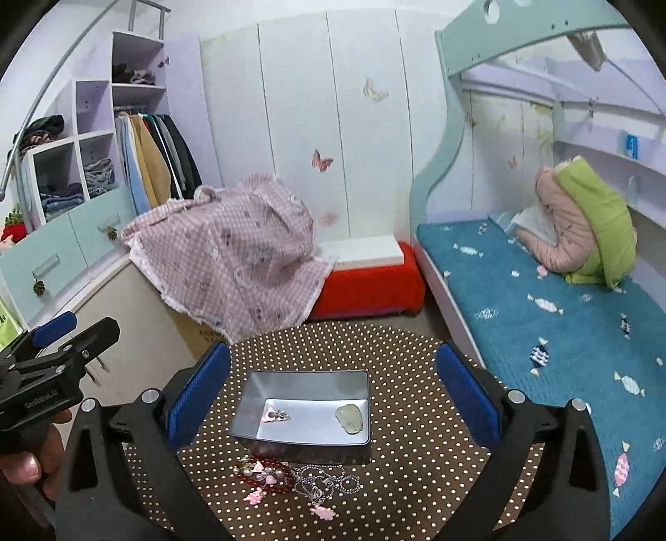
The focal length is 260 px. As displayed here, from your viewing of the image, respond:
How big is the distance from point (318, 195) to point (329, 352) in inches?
47.70

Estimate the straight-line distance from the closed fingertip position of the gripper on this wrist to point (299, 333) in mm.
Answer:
323

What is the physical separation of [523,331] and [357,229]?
111.2 cm

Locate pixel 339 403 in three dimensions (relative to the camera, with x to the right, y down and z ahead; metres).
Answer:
(0.008, 0.172, 0.303)

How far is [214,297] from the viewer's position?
883 millimetres

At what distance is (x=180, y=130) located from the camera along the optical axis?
115.1 cm

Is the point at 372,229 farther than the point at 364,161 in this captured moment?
Yes

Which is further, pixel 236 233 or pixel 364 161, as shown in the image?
pixel 364 161

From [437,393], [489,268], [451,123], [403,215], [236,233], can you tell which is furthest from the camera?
[403,215]

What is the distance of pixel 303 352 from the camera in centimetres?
39.7

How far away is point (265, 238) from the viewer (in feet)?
3.331

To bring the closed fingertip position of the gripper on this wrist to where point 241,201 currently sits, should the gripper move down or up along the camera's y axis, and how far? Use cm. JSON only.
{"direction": "up", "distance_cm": 31.8}

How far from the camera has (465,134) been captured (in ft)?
3.937

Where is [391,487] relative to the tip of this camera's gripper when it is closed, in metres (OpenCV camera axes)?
(0.060, 0.191, 0.065)

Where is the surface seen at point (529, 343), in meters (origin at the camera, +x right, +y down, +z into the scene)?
(0.620, 0.226, 0.610)

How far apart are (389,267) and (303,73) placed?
3.861ft

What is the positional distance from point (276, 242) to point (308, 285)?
306mm

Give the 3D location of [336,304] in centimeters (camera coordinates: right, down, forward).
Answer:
(2.3, 17.5, 137.2)

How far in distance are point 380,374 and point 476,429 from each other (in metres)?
0.289

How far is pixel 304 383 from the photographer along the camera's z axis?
29.1 cm

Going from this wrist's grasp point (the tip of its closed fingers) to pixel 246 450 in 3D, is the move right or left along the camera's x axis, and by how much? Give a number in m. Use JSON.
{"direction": "left", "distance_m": 0.109}

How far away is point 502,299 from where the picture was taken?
815 mm

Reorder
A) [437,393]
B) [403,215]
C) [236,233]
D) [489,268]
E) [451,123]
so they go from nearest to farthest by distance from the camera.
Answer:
[437,393]
[236,233]
[489,268]
[451,123]
[403,215]

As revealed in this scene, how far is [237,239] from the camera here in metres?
0.877

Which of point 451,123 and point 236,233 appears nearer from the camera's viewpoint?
point 236,233

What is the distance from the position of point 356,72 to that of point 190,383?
1.523 metres

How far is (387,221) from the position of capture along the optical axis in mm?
1516
